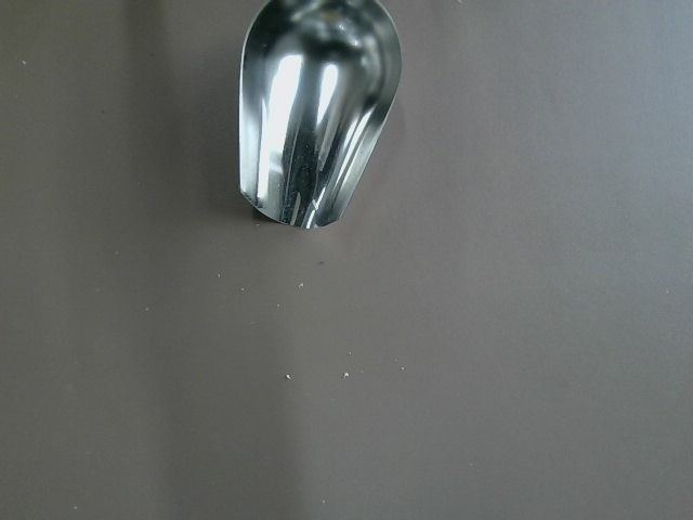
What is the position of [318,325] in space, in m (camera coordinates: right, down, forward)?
(-0.019, 0.045, 0.337)

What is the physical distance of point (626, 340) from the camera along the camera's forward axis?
1.088 ft

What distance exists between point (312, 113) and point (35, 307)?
23.0cm

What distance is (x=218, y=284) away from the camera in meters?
0.338

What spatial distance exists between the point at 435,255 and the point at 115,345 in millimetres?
225

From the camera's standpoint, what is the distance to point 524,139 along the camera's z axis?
0.333 meters

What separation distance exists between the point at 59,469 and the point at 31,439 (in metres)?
0.028

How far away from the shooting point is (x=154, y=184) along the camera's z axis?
1.114 ft

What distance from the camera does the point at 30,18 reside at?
0.342 metres

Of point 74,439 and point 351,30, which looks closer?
point 351,30

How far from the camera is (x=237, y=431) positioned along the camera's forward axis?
1.108ft

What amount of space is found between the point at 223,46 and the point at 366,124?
11.7 centimetres

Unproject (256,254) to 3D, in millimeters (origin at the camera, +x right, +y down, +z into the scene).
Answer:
(-62, -3, 338)

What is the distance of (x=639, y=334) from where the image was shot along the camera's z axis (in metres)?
0.331

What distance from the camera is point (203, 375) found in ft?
1.110

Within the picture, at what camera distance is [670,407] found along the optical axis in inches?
13.02

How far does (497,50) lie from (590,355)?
0.697ft

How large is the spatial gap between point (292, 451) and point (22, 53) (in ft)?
1.077

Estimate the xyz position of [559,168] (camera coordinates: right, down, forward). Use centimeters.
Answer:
(14.0, -6.0, 33.3)

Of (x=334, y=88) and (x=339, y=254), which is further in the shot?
(x=339, y=254)
